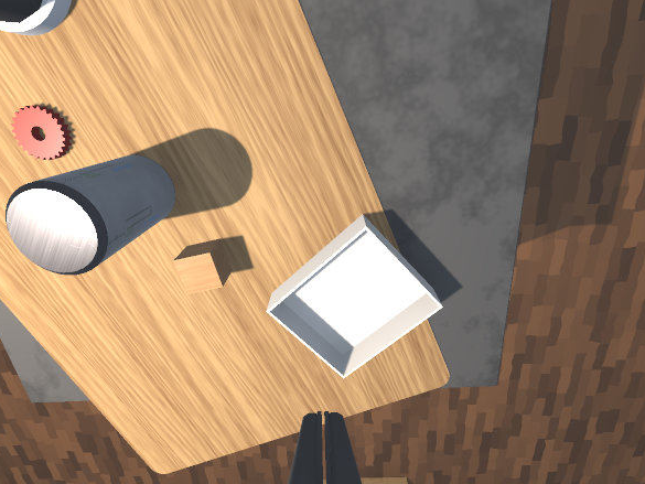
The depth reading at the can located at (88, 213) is 23 centimeters.
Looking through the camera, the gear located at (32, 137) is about 32 centimeters away.
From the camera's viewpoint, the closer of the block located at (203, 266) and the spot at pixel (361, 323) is the block located at (203, 266).
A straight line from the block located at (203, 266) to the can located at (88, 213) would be 12 centimeters long.
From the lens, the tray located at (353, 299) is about 38 centimeters away.
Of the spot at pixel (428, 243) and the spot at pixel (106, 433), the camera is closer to the spot at pixel (428, 243).
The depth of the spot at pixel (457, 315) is 39 centimeters.
